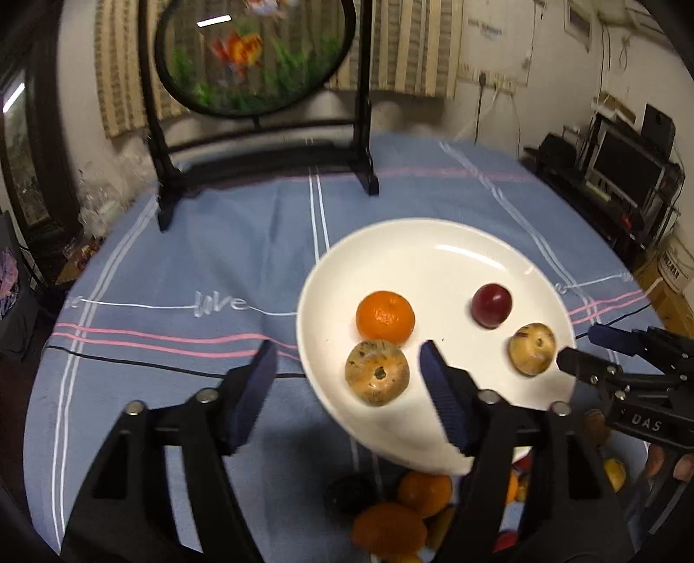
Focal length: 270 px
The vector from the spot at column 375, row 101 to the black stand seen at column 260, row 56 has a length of 75.8 centimetres.
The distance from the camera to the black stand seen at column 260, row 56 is 27.1 centimetres.
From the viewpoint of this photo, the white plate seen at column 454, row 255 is 27.9 centimetres away.
